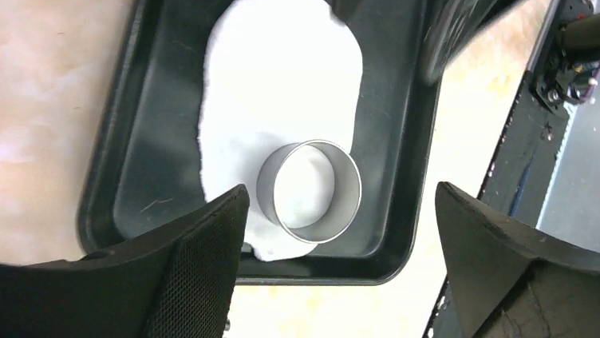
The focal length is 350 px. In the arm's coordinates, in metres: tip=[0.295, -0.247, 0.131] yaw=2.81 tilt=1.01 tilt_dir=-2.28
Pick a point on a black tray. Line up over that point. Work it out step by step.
Black tray: at (142, 186)
Going straight down, the gripper lands at: (271, 179)
Error right in the image: about -0.077 m
Error up in the image: about -0.003 m
Image right, in the arm's axes = (cos(yaw), sin(yaw)) = (cos(2.81), sin(2.81)) = (-0.946, 0.326)
Image up, in the arm's axes = (-sin(yaw), cos(yaw)) = (-0.326, -0.946)
Move = error right * image right + error up * image up = -0.077 * (-0.946, 0.326) + (-0.003) * (-0.326, -0.946) = (0.074, -0.022) m
Goal = tip + move = (0.295, -0.247) + (0.074, -0.022) = (0.369, -0.269) m
Length of the move = sqrt(0.074^2 + (-0.022)^2) = 0.077 m
Lined up to begin with (within 0.02 m)? 0.077 >= 0.02, so no
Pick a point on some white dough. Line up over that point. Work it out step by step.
White dough: at (282, 58)
Going straight down, the gripper lands at: (271, 179)
Error right in the image: about 0.010 m
Error up in the image: about 0.086 m
Image right, in the arm's axes = (cos(yaw), sin(yaw)) = (cos(2.81), sin(2.81)) = (-0.946, 0.326)
Image up, in the arm's axes = (-sin(yaw), cos(yaw)) = (-0.326, -0.946)
Move = error right * image right + error up * image up = 0.010 * (-0.946, 0.326) + 0.086 * (-0.326, -0.946) = (-0.037, -0.078) m
Goal = tip + move = (0.295, -0.247) + (-0.037, -0.078) = (0.258, -0.325) m
Length of the move = sqrt((-0.037)^2 + (-0.078)^2) = 0.086 m
Lined up to begin with (within 0.02 m)? 0.086 >= 0.02, so no
